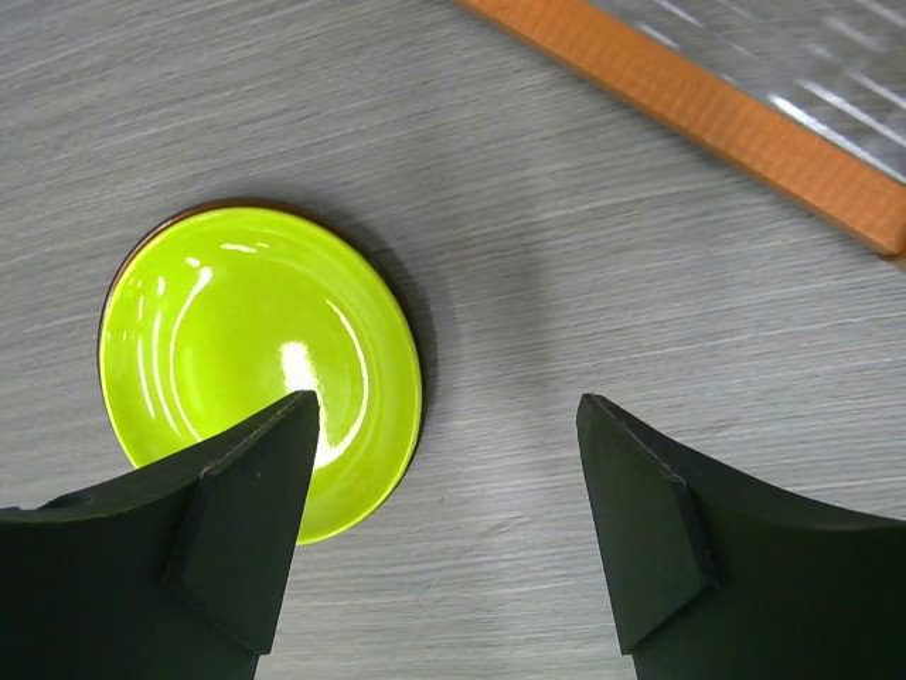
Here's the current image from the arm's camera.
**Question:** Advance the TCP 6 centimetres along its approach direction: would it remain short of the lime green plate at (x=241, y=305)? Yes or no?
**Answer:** yes

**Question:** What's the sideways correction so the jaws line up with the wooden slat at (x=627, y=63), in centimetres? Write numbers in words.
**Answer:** six centimetres to the right

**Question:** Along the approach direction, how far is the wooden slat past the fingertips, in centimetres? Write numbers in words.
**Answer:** twelve centimetres

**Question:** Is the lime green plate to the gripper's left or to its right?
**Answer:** left

